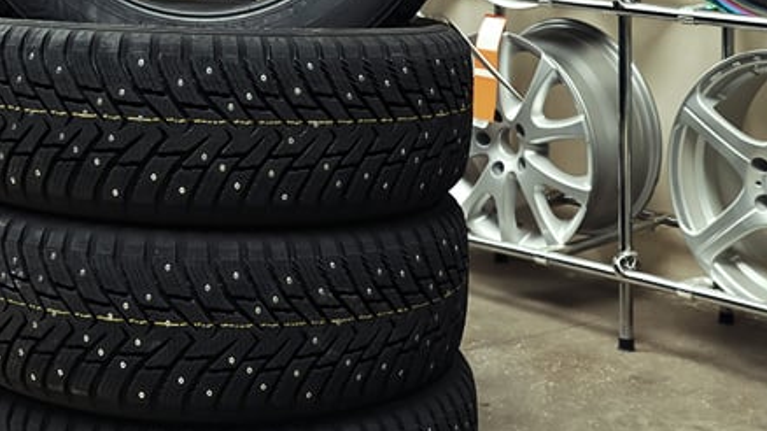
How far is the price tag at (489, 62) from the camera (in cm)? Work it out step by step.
Endpoints: (493, 12), (481, 126)
Actual size ≈ 28.6 cm
Apparent size = √((493 − 481)² + (126 − 12)²) = 115 px
Focal length ≈ 1440 px
Distance = focal length × actual size ÷ apparent size = 1440 × 28.6 ÷ 115 = 358.1 cm
